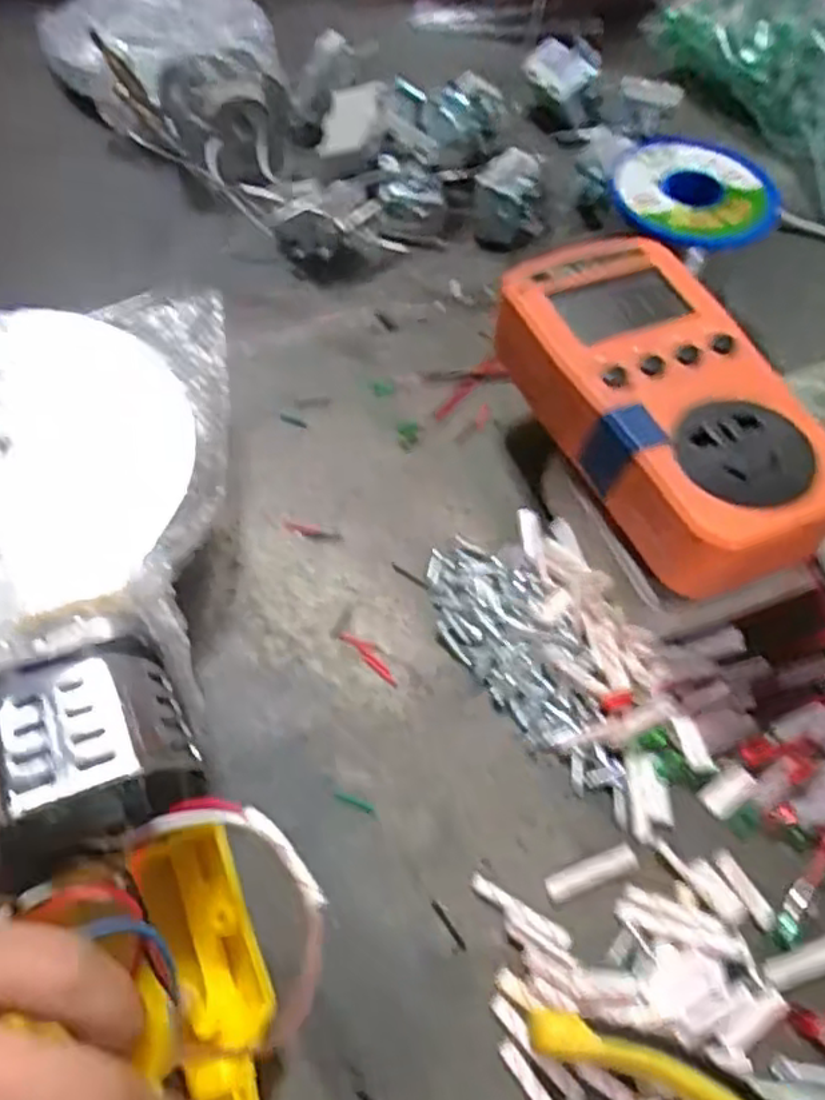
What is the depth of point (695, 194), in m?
0.316
